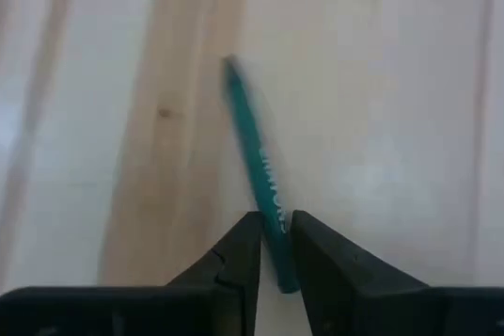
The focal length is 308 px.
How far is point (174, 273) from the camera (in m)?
0.111
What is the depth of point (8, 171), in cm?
11.9
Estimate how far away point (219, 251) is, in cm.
7.4
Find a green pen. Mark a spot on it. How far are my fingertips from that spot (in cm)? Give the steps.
Where the fingertips would meet: pixel (277, 224), depth ~ 10.9 cm
Green pen: pixel (257, 169), depth ~ 11.2 cm
Forward = object depth - fingertip depth = 11.2 - 10.9 = 0.3 cm
Right of the fingertips ~ -0.7 cm
Down from the fingertips ~ -1.9 cm
Distance = sqrt(forward**2 + right**2 + down**2) = sqrt(0.3**2 + (-0.7)**2 + (-1.9)**2) = 2.0 cm
